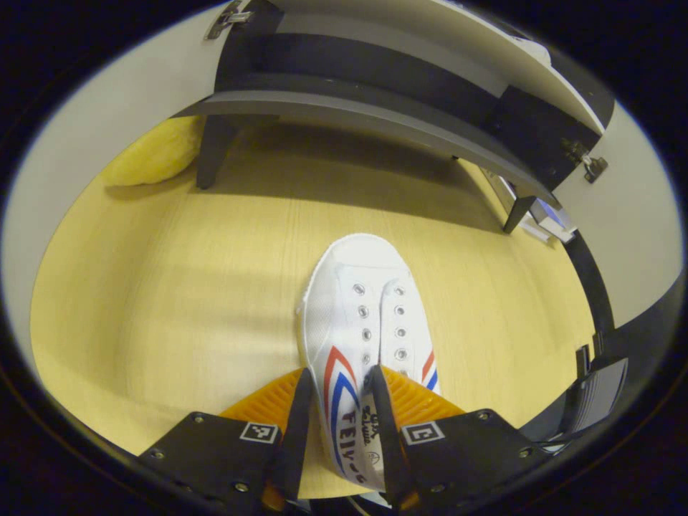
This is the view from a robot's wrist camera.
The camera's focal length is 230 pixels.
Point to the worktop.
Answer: (x=170, y=287)
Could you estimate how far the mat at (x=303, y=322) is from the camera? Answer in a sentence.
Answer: I'd need a view that shows the mat, and this one doesn't.
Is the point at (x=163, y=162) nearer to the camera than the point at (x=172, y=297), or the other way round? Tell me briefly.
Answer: The point at (x=172, y=297), by the look of it.
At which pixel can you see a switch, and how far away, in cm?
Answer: I can't see the switch here.
